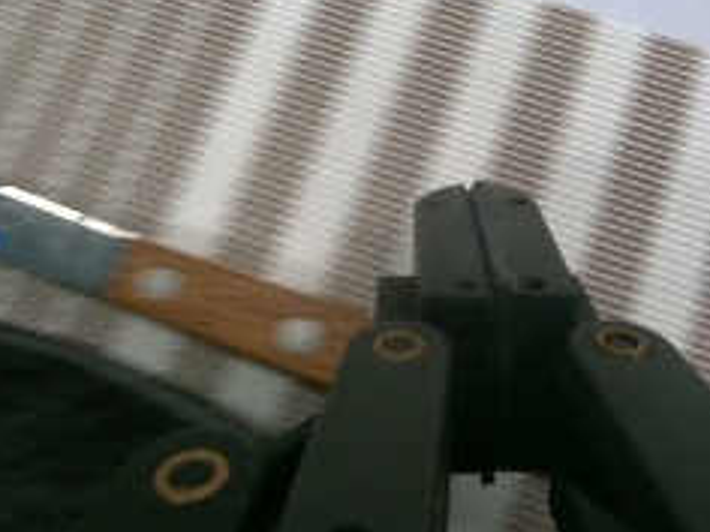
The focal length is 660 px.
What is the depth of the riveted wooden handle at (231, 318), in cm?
11.9
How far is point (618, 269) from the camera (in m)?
0.125
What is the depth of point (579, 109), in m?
0.132
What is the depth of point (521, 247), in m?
0.086
